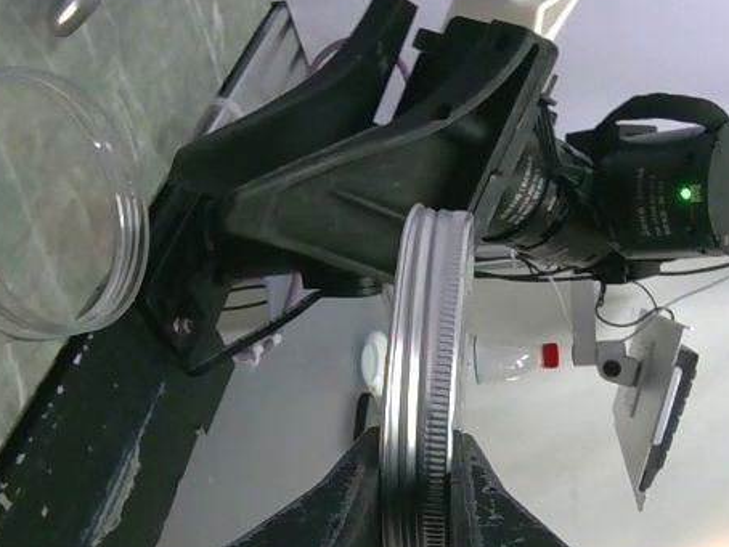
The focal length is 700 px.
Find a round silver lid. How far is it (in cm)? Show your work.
Pixel: (421, 355)
Opposite edges: (386, 396), (456, 402)
Span in the image = sqrt((456 - 386)^2 + (402 - 396)^2) = 70 px
Actual span ≈ 1.2 cm
Depth = focal length * actual span / span in the image = 700 * 1.2 / 70 = 12.0 cm
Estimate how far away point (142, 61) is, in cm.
42.6
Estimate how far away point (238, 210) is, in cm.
21.7
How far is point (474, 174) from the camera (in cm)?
25.2
